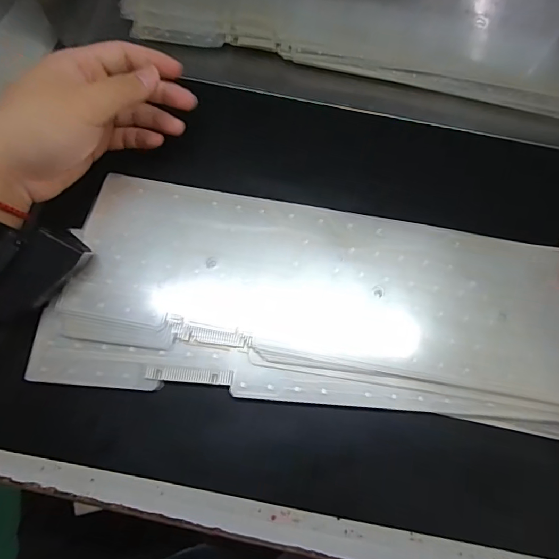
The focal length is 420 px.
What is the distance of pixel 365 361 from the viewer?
29.3 centimetres

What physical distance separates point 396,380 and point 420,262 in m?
0.089

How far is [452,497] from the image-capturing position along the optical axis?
27.6cm

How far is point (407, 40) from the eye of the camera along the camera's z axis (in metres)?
0.376

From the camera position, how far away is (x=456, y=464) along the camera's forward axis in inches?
11.08

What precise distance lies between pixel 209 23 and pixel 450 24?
23.0cm

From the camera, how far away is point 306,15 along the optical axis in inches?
15.07

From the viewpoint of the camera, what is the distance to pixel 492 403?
0.287 metres

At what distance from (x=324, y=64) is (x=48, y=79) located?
0.740 feet

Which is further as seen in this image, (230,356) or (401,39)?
(401,39)

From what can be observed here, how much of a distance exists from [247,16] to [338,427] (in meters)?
0.364

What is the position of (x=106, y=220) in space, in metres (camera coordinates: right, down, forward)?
(-0.131, -0.045, 0.325)

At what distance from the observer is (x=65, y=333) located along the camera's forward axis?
307mm

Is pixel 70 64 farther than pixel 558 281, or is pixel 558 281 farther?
pixel 558 281

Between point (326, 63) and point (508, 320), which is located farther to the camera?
point (326, 63)

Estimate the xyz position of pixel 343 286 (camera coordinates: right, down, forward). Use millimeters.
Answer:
(48, 5, 303)

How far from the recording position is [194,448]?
288 millimetres

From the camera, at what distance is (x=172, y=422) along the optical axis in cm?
29.4

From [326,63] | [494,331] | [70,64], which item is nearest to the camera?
[70,64]

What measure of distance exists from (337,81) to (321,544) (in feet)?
1.221

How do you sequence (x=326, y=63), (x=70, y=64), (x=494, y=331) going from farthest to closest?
(x=326, y=63) → (x=494, y=331) → (x=70, y=64)

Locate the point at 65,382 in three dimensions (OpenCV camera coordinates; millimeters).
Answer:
(-145, 70, 298)

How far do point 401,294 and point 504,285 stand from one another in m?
0.079
